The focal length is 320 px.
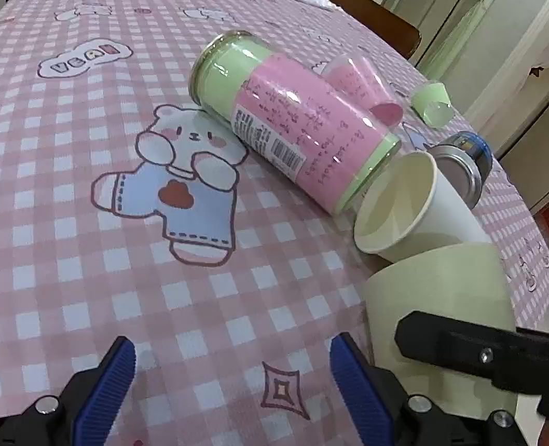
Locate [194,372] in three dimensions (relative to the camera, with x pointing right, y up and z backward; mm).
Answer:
(-33, -64, -124)

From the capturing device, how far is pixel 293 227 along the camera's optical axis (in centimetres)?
19.6

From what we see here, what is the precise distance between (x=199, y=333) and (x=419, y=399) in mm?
98

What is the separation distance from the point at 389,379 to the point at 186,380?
0.084 meters

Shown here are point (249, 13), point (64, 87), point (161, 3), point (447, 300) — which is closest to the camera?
point (447, 300)

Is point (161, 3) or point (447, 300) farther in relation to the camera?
point (161, 3)

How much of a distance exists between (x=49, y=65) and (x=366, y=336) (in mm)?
327

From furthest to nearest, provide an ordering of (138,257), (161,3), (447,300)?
(161,3) > (138,257) > (447,300)

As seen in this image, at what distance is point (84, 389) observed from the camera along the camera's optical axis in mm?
70

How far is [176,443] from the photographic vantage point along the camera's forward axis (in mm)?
102

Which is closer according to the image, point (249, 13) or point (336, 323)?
point (336, 323)

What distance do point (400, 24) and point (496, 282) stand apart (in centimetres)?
100.1

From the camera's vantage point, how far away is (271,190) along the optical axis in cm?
20.7

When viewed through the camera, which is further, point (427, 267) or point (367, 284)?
point (367, 284)

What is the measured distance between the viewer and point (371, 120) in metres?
0.177

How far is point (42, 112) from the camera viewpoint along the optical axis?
0.572 feet

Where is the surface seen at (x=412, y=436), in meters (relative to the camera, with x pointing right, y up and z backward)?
(0.037, -0.052, -0.063)

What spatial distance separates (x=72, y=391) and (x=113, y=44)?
313 mm

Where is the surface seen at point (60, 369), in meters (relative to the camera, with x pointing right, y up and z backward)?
(-0.087, -0.059, -0.100)

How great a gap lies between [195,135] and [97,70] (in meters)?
0.119

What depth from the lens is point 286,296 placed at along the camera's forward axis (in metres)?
0.165

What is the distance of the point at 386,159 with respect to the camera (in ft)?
0.566

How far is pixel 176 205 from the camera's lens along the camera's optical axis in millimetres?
171
